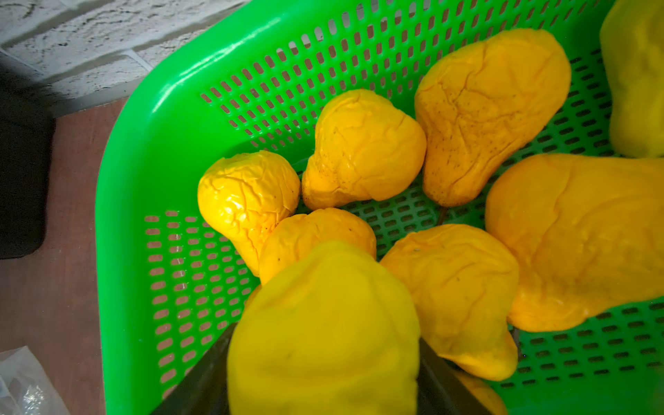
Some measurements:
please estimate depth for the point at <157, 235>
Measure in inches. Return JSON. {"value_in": 5.3}
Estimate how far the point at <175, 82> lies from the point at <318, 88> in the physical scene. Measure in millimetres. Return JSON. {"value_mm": 80}
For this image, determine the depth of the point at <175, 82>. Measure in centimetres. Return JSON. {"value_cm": 12.5}
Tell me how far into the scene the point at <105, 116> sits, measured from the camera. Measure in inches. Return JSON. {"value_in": 10.7}
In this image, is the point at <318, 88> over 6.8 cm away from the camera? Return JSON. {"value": true}
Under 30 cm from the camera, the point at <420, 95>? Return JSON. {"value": true}
